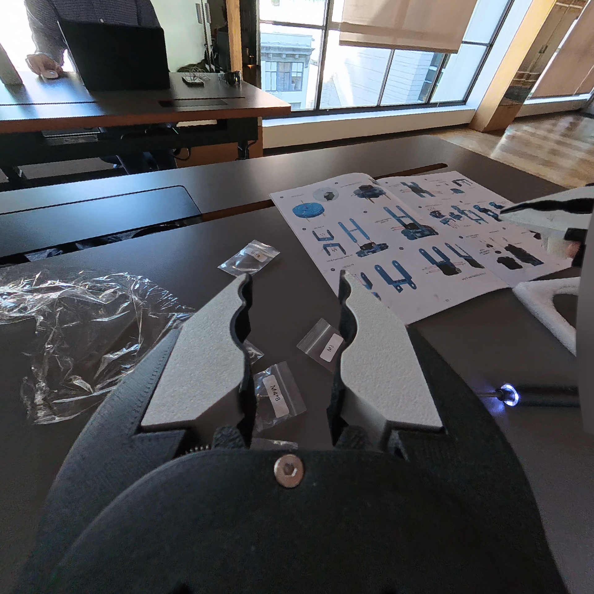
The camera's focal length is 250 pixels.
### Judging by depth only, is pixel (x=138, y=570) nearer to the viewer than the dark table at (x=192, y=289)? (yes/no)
Yes.

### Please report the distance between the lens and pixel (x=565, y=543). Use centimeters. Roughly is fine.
15cm.

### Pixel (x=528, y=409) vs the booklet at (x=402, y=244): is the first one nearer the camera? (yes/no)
Yes.

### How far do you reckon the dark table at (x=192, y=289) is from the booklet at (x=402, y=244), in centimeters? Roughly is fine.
26cm.

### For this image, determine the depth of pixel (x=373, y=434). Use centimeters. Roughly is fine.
7cm.

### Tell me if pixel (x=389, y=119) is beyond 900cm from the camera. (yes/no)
No.

